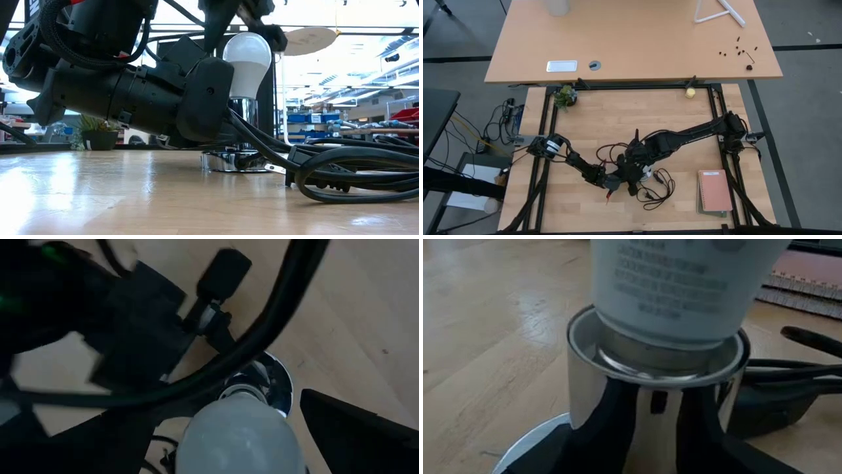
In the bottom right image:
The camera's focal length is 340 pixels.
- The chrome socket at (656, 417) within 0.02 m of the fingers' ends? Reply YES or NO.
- NO
